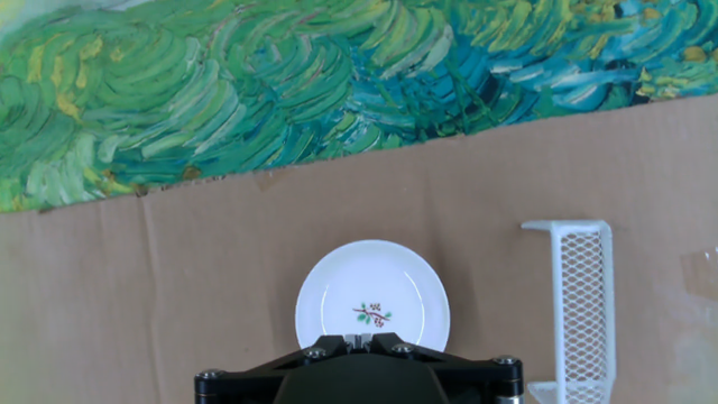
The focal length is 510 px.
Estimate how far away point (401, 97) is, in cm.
36.5
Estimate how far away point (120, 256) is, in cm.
36.1
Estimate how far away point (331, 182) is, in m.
0.361
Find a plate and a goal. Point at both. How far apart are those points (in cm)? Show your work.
Plate: at (373, 294), depth ≈ 34.7 cm
Goal: at (572, 303), depth ≈ 35.1 cm
Difference across the image ≈ 13.8 cm
Depth difference = 35.1 - 34.7 = 0.4 cm
Distance = √(difference across the image² + depth difference²) = √(13.8² + 0.4²) = 13.8 cm
